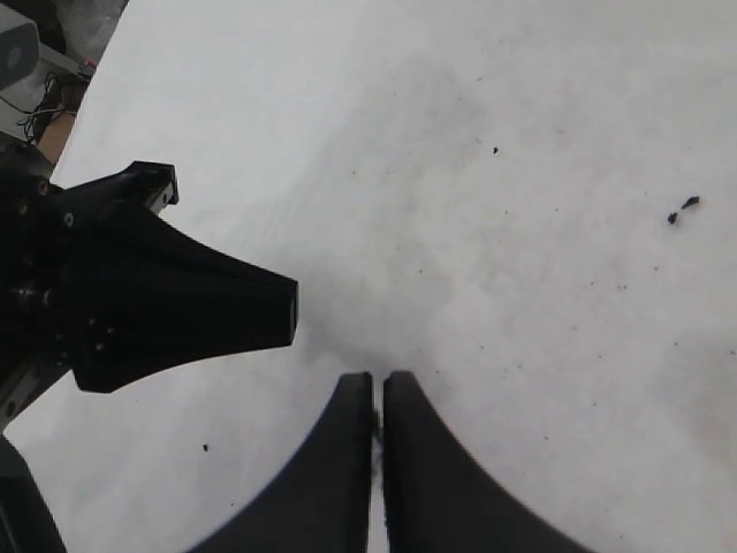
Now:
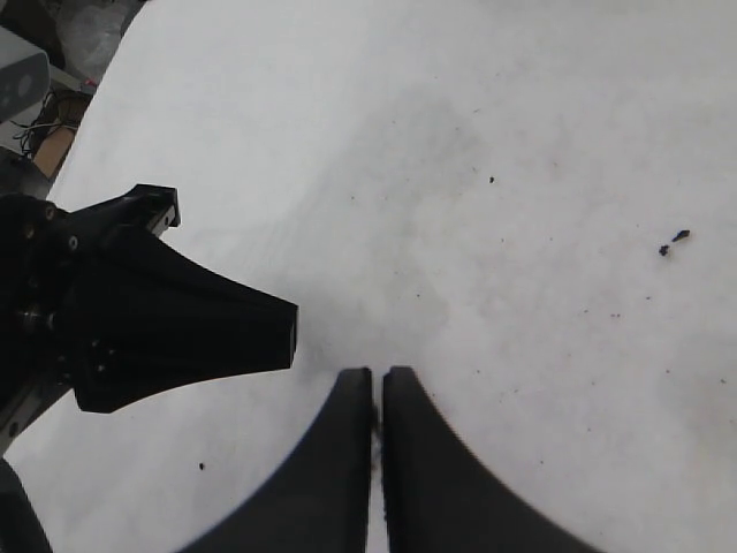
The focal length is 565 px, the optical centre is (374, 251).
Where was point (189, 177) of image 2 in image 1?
[191, 157]
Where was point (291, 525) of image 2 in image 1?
on the gripper
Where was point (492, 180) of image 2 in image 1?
[496, 150]
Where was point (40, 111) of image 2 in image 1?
[43, 96]
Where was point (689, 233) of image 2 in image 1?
[698, 199]
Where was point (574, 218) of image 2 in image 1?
[580, 187]
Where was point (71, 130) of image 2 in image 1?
[73, 115]
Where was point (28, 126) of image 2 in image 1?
[31, 112]
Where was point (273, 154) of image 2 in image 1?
[273, 132]
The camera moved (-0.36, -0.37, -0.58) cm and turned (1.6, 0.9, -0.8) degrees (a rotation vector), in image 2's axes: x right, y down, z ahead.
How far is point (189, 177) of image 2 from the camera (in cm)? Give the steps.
Match in image 1: (191, 157)
Lens distortion: small
With the camera's turn undone = (191, 157) rotated by (-1.6, -0.9, 0.8) degrees = (183, 170)
Shift in y = 170 − 177 = -7 px, too small to triangulate
Depth by eye ≈ 40.8 cm
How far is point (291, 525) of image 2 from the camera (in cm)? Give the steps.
Match in image 1: it moves with the camera, so can't triangulate
Depth by eye ≈ 6.6 cm
